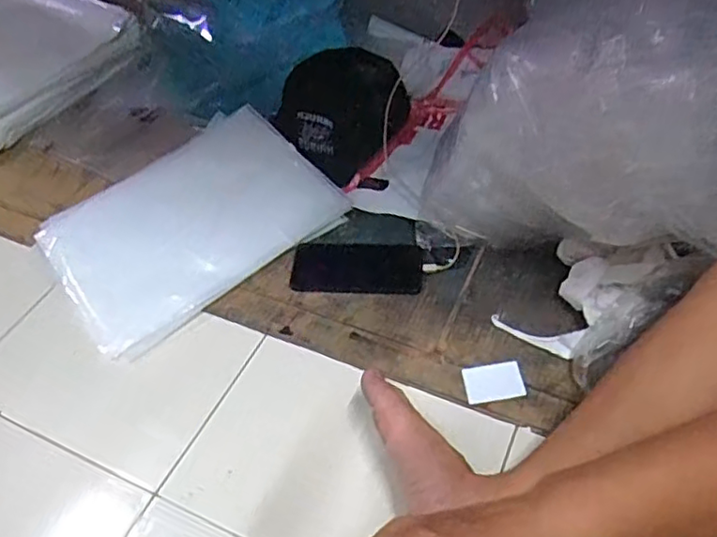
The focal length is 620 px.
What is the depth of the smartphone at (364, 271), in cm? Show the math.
Edge pixels: (290, 271), (424, 274)
Actual span across the view ~ 16.6 cm
Span in pixels = sqrt((424 - 290)**2 + (274 - 271)**2) = 134 px
Depth = focal length * actual span / span in pixels = 620 * 16.6 / 134 = 76.8 cm
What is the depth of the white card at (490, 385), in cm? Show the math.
Edge pixels: (464, 387), (522, 378)
Actual span across the view ~ 6.2 cm
Span in pixels = sqrt((522 - 464)**2 + (387 - 378)**2) = 59 px
Depth = focal length * actual span / span in pixels = 620 * 6.2 / 59 = 65.2 cm
